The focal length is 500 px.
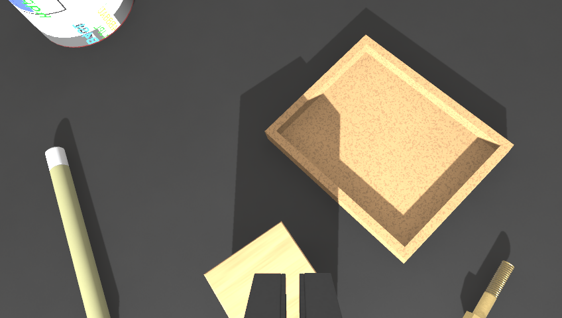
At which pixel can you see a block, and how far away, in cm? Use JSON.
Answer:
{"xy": [260, 259], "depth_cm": 21.0}

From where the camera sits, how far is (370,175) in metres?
0.261

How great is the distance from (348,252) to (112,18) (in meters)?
0.198

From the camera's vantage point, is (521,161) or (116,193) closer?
(521,161)

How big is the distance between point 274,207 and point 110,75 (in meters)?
0.134

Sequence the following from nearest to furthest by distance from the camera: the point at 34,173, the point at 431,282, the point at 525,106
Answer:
the point at 431,282, the point at 525,106, the point at 34,173

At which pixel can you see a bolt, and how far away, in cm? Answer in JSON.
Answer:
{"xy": [492, 291], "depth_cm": 23.0}

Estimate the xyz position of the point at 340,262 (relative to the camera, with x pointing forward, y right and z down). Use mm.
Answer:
(251, 30, 51)

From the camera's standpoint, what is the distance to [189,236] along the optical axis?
0.267 metres

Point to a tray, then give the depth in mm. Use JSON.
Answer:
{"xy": [388, 146], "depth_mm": 265}

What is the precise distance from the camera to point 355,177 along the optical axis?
0.262 metres

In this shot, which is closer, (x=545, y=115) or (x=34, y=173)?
(x=545, y=115)

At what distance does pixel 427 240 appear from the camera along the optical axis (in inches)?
9.80

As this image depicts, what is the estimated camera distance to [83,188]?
0.938ft

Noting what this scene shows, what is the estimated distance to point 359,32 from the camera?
0.295m

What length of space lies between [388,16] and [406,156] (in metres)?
0.089

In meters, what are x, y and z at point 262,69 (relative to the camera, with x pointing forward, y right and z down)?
(0.295, -0.011, -0.053)

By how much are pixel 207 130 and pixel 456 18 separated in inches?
6.16

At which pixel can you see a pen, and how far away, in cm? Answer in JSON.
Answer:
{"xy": [77, 234], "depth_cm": 26.6}

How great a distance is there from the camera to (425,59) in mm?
283

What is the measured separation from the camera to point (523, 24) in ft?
0.922
